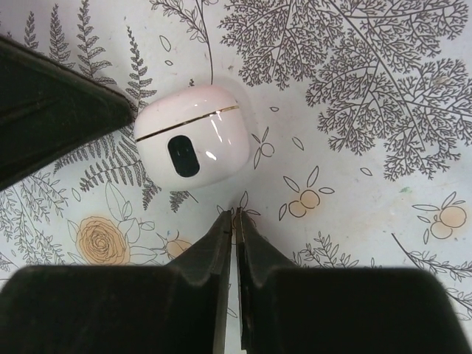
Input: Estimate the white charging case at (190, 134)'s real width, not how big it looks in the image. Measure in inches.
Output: Something like 2.0 in.
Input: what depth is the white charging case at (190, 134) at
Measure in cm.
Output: 12.6 cm from the camera.
